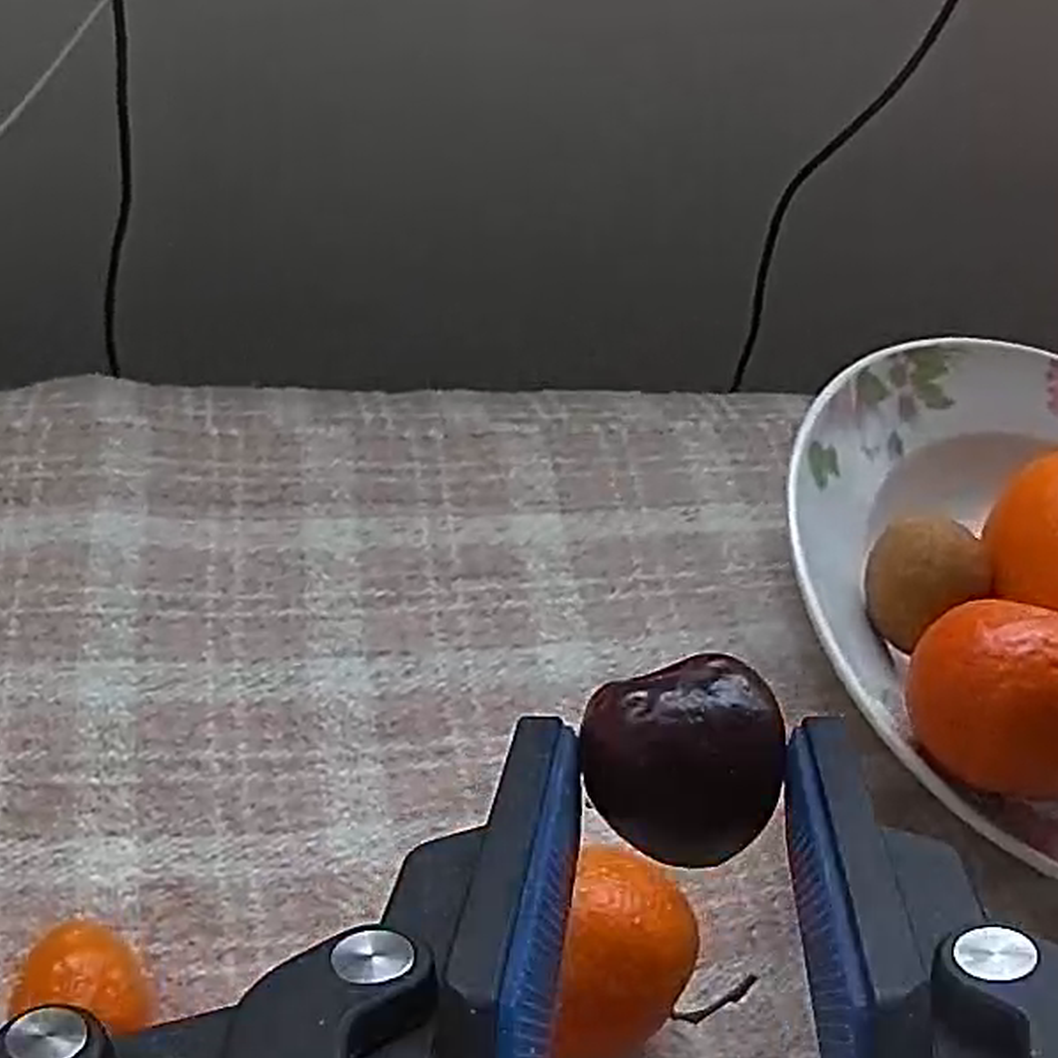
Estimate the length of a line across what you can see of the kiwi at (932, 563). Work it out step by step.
Actual span ≈ 2.8 cm
Edges: (866, 611), (973, 534)
Span in the image = √((973 − 866)² + (611 − 534)²) = 132 px
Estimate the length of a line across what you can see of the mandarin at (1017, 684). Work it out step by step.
Actual span ≈ 3.5 cm
Edges: (990, 794), (1037, 605)
Span in the image = √((1037 − 990)² + (794 − 605)²) = 195 px
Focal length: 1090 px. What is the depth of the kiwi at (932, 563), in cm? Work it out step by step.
Distance from the camera = focal length × actual span ÷ span in the image = 1090 × 2.8 ÷ 132 = 23.1 cm
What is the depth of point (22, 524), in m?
0.207
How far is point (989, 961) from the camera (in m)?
0.078
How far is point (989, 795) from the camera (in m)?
0.197
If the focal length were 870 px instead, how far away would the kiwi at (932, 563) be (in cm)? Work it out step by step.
Distance from the camera = focal length × actual span ÷ span in the image = 870 × 2.8 ÷ 132 = 18.5 cm
